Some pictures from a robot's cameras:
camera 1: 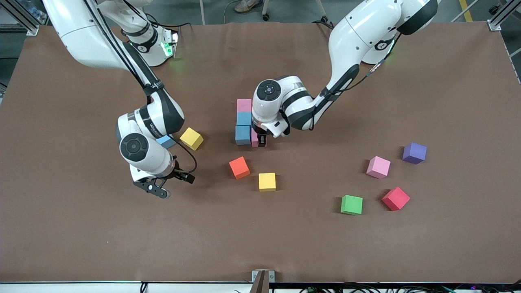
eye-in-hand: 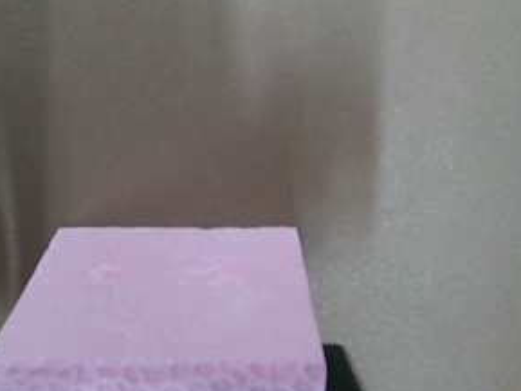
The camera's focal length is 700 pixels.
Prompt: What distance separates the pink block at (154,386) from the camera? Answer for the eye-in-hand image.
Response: 0.126 m

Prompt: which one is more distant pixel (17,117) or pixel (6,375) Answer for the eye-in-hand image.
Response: pixel (17,117)

